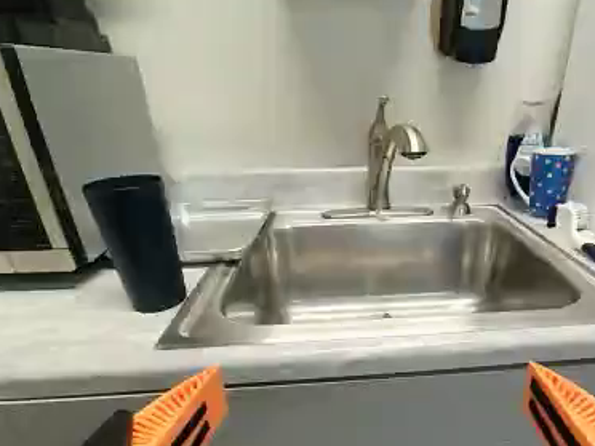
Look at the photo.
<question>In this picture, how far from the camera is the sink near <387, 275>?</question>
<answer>Approximately 87.3 cm</answer>
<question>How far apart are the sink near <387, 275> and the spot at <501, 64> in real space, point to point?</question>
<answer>Approximately 54.4 cm</answer>
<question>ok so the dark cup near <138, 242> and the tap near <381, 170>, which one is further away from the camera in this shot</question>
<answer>The tap</answer>
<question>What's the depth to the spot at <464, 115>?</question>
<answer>Approximately 92.2 cm</answer>
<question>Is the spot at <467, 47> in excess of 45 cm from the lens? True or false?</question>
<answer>True</answer>
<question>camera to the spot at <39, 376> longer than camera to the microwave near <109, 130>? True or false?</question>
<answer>False</answer>
